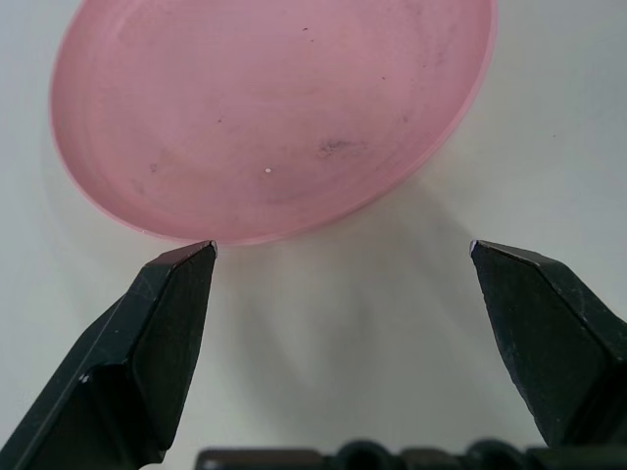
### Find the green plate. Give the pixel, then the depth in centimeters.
Not in this picture.

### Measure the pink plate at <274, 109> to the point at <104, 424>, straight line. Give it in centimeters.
15.1 centimeters.

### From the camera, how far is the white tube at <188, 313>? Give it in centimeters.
Not in the image.

